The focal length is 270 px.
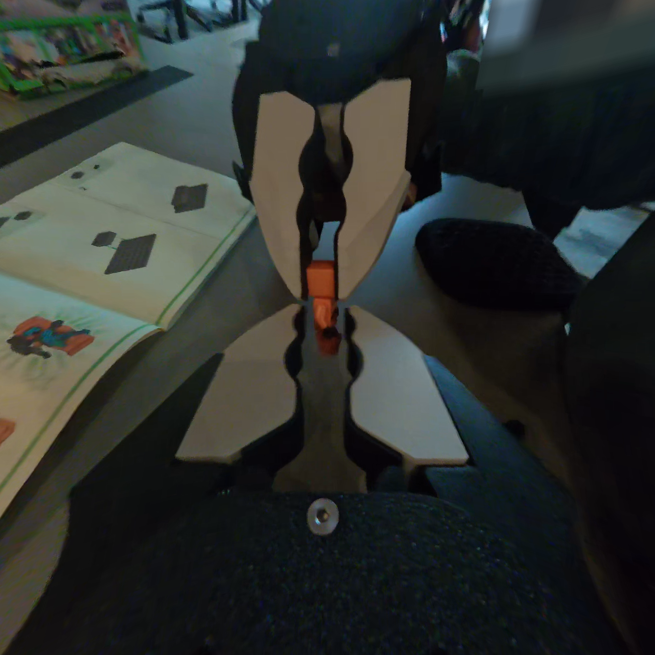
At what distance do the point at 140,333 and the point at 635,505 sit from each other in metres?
0.330

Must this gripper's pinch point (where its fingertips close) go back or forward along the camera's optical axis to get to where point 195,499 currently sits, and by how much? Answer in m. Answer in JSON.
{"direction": "back", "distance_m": 0.089}

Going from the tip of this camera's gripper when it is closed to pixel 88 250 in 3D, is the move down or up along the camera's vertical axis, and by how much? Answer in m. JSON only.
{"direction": "up", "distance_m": 0.051}

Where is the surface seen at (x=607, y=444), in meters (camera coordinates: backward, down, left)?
(-0.193, 0.082, -0.197)

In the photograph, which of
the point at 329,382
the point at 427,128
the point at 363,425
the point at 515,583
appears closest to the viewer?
the point at 515,583

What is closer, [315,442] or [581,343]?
[315,442]

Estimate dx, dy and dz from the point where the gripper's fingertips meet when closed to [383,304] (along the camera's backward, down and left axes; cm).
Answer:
(-10.7, -1.2, -5.3)

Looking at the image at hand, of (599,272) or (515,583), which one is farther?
(599,272)

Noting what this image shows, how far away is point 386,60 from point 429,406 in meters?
0.141

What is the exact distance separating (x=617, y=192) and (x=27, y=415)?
0.449 m

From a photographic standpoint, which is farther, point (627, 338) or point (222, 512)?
point (627, 338)

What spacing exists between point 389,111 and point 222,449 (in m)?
0.135

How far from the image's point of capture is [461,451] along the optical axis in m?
0.064

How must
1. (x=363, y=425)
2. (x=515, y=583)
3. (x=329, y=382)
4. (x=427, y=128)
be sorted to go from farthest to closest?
(x=329, y=382) > (x=427, y=128) > (x=363, y=425) > (x=515, y=583)

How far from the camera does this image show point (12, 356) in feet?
0.472

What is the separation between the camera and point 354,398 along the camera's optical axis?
0.256ft

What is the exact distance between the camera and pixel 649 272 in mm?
192

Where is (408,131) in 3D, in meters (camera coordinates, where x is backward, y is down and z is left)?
(-0.109, -0.078, -0.032)

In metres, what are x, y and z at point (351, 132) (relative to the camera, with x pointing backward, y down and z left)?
(-0.113, -0.080, -0.010)

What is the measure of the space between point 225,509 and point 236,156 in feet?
1.284

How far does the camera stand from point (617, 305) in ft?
0.671

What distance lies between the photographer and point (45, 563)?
0.124m

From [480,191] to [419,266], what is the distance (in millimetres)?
234

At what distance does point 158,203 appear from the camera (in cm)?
26.3

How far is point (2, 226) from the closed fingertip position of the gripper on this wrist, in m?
0.267

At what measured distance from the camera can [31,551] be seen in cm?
12.5

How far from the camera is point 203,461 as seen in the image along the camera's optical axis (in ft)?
0.203
